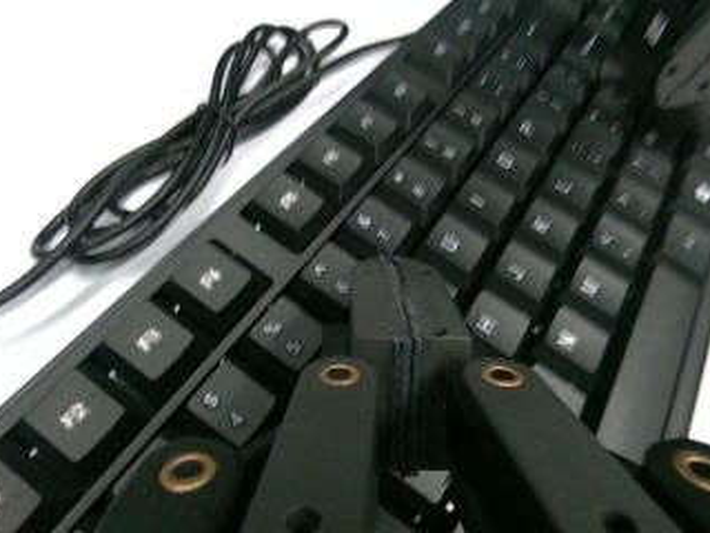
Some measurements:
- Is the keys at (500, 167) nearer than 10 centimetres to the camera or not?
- Nope
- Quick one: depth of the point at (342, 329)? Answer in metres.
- I'd estimate 0.097 metres.
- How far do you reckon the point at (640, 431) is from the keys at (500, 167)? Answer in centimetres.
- They're about 7.9 centimetres apart.
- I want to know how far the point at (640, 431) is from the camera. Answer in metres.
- It's 0.113 metres away.
